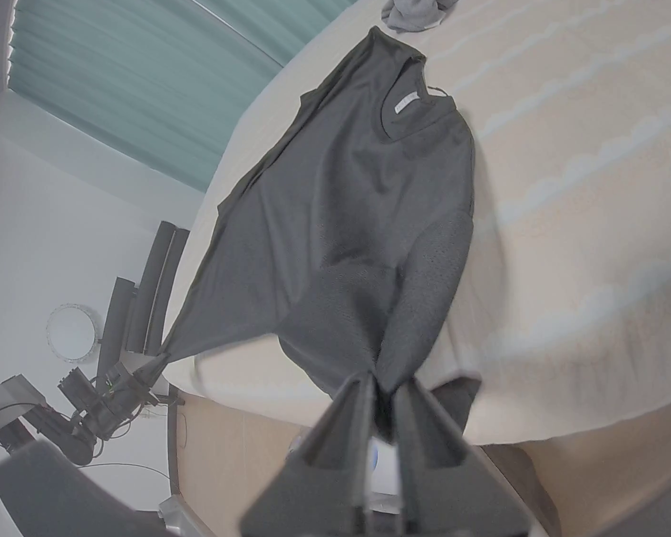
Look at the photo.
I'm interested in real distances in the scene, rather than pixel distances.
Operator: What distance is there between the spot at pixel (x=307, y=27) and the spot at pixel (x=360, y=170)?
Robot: 158.9 centimeters
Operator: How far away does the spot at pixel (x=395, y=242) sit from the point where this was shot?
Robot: 17.7 centimeters
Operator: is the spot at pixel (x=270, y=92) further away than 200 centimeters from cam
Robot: no
